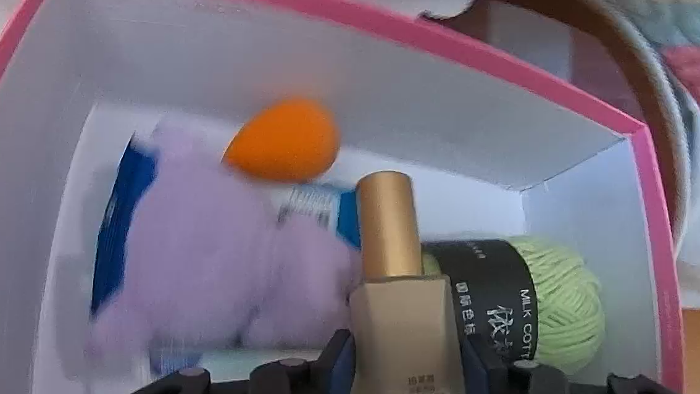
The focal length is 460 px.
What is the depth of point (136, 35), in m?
0.149
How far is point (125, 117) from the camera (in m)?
0.196
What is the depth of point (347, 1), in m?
0.150
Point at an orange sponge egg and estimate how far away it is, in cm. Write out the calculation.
Position in the image: (292, 141)
Edges: (248, 121), (332, 163)
Apparent size = √((332 - 248)² + (163 - 121)²) = 94 px
True size ≈ 4.3 cm
Distance from the camera = focal length × true size / apparent size = 460 × 4.3 / 94 = 21.0 cm
